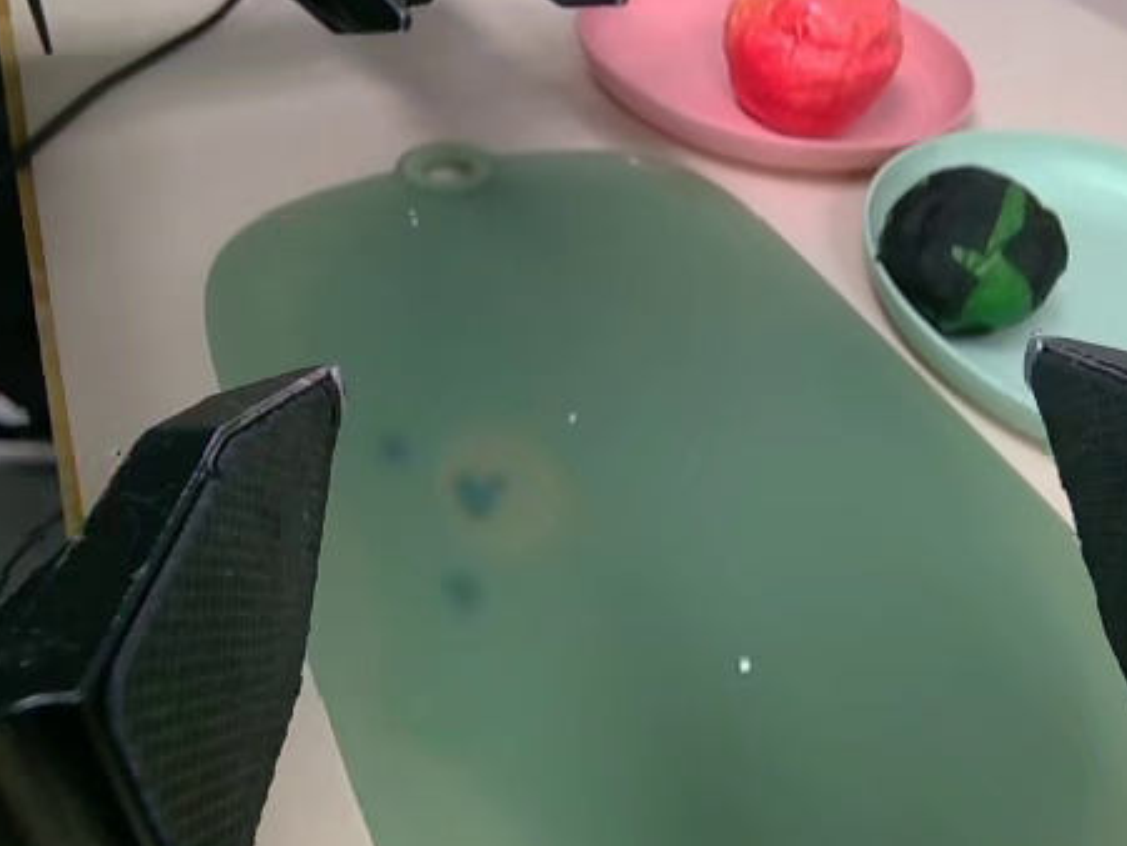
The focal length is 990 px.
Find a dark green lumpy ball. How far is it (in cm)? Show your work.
Location: (970, 246)
Endpoints: (911, 187), (1033, 309)
Apparent span = √((1033 − 911)² + (309 − 187)²) = 173 px
Real span ≈ 6.1 cm
Depth = focal length × real span / apparent span = 990 × 6.1 / 173 = 34.9 cm
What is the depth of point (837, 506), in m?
0.287
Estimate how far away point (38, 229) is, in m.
0.339
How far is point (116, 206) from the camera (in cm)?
35.1
